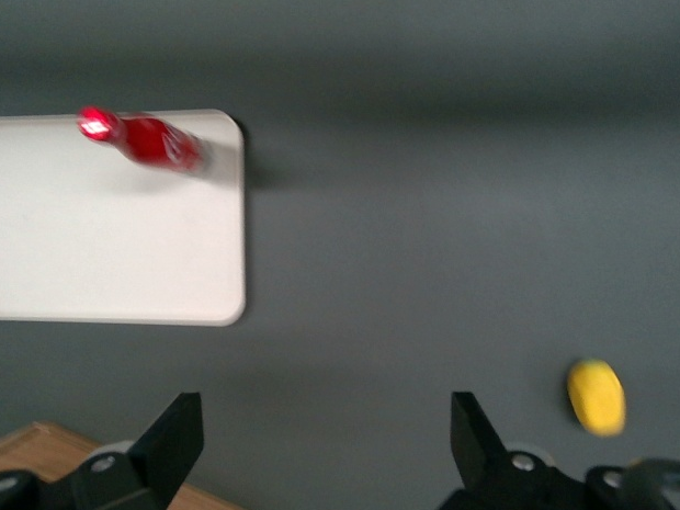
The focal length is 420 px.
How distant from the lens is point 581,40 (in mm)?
481

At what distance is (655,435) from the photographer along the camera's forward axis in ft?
1.627

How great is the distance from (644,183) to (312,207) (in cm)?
39.3

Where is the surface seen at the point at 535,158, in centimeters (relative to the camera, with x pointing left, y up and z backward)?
(-23.1, 11.4, -49.3)

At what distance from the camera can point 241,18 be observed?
520 mm

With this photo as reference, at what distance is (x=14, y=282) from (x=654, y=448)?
2.762ft

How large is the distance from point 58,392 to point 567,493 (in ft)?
2.162

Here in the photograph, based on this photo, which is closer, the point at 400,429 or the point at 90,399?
the point at 400,429

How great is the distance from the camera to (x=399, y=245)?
515mm

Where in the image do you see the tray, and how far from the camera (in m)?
[113, 244], 0.553 m

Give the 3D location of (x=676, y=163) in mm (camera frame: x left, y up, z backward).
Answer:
(-389, 106, -477)

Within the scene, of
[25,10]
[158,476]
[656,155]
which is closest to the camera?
[158,476]

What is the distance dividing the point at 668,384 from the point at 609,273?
0.151 meters

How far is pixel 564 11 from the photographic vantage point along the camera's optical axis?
48.1 cm

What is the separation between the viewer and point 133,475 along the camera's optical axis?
10.3 cm

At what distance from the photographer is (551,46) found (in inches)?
19.09

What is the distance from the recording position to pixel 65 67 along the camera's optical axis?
54.7 centimetres

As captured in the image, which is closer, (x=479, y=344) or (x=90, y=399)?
(x=479, y=344)
